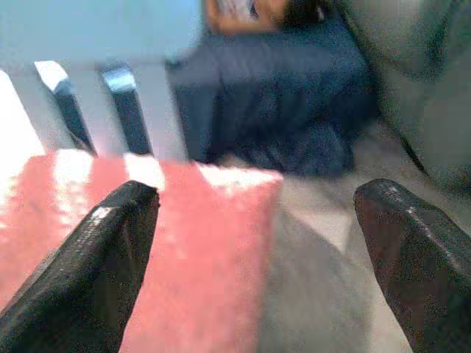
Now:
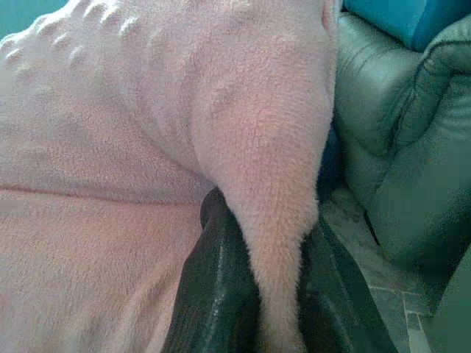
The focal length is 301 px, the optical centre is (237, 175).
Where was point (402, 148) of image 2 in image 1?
[448, 63]
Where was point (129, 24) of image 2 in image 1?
out of view
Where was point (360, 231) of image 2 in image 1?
[399, 161]
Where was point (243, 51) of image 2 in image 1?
out of view
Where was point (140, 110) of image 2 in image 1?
out of view
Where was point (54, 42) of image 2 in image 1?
out of view
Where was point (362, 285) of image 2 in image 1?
on the gripper
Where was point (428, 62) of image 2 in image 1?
out of view
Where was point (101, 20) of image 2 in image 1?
out of view
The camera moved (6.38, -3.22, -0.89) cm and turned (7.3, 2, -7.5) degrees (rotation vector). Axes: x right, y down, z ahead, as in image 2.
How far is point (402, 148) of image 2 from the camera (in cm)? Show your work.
Same point in image 1: (448, 63)
Lens distortion: small
Corrected for the turn = (448, 63) rotated by (-7.3, -2, 7.5) degrees = (436, 133)
Parallax in x = 436 - 402 = 34 px
Pixels from centre = 436 - 237 = 199 px
Depth = (focal length × move right - pixels from centre × move ahead) / parallax = (301 × 6.38 - 199 × (-0.89)) / 34 = (1920.38 - (-177.11)) / 34 = 2097.49 / 34 = 61.7 cm
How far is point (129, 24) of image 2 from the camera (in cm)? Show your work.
Same point in image 1: out of view, so can't triangulate
Estimated depth ≈ 10.1 cm
